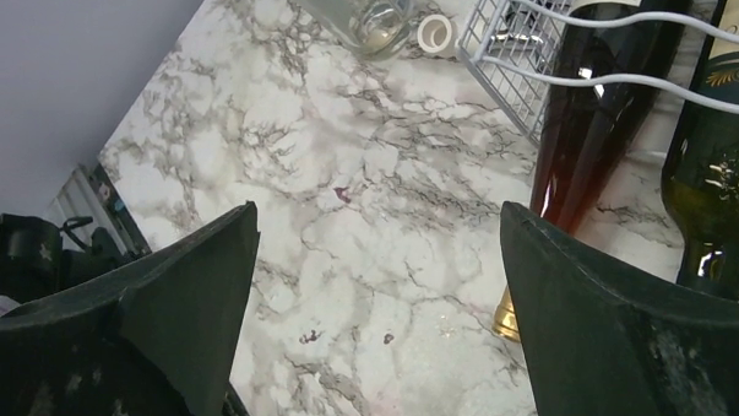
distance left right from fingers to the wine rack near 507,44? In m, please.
0.105 m to the right.
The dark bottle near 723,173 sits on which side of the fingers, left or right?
Right.
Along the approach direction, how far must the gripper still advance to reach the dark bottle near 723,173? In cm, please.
Approx. 6.6 cm.
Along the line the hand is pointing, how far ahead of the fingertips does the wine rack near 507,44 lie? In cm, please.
Approx. 26.2 cm.
